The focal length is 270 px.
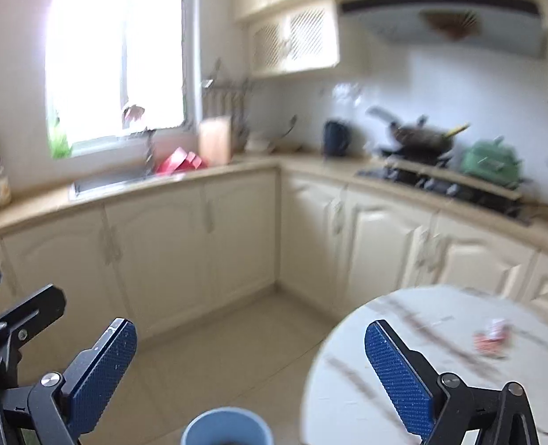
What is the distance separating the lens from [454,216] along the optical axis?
0.761 m

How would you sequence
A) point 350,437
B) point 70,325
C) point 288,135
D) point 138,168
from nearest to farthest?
point 350,437
point 70,325
point 138,168
point 288,135

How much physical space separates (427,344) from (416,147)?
86.0 cm

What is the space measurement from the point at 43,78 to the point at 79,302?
1.165 m

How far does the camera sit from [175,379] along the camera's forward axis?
929mm

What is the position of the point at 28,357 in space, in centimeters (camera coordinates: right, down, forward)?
(-99.4, 53.7, 67.0)

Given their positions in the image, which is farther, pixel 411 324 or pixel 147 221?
pixel 147 221

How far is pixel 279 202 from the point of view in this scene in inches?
55.15

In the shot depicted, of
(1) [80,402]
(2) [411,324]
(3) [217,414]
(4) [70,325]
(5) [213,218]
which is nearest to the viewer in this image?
(1) [80,402]

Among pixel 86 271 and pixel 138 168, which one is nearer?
pixel 86 271

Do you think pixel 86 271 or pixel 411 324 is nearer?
pixel 411 324

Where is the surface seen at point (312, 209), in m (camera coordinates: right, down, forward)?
(0.176, -0.059, 1.250)

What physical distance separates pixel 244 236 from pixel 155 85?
1.114 m

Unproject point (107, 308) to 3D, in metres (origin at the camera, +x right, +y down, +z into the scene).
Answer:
(-0.664, 0.339, 0.909)

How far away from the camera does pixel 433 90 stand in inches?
44.46

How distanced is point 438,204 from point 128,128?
1511mm

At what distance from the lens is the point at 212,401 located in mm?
850

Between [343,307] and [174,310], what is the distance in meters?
0.787

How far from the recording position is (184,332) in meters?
1.202

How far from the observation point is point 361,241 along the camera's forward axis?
3.547 ft

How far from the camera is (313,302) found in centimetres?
137.1

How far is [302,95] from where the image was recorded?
1799 mm

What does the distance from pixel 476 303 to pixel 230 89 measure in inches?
69.62
